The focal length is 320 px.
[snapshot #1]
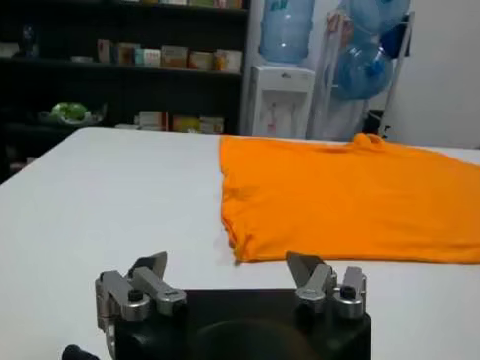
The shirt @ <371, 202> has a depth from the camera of 1.6 ft.
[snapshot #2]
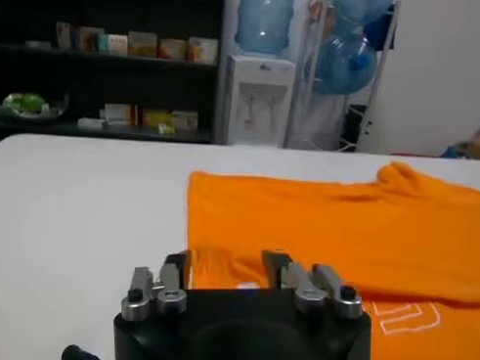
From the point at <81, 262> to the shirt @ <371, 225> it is 1.1 ft.
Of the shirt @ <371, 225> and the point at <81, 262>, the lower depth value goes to the point at <81, 262>.
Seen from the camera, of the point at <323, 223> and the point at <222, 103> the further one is the point at <222, 103>.
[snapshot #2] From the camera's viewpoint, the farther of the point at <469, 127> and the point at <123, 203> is the point at <469, 127>.
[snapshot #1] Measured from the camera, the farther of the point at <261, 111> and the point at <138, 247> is the point at <261, 111>.
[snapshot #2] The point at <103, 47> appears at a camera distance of 5.4 ft.
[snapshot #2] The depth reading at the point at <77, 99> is 5.9 ft.
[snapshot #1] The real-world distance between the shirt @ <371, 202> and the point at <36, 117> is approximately 6.5 ft.
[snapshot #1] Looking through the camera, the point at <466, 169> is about 2.2 ft away.
